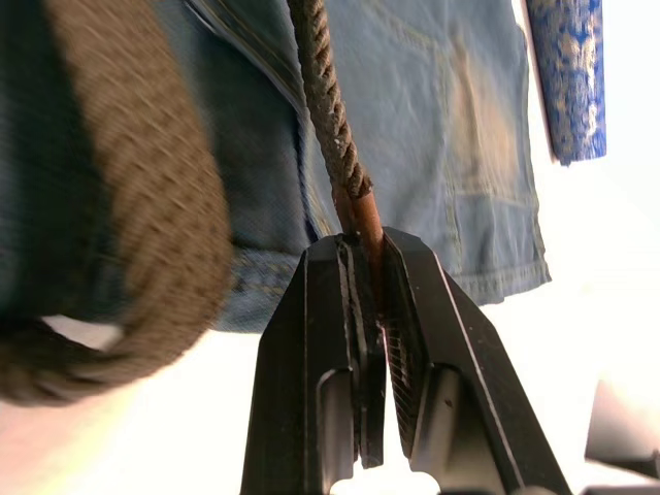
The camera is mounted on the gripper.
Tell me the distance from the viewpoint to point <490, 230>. 31.3 cm
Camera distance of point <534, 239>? 41.2 cm
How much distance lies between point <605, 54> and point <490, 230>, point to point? 40.7 cm
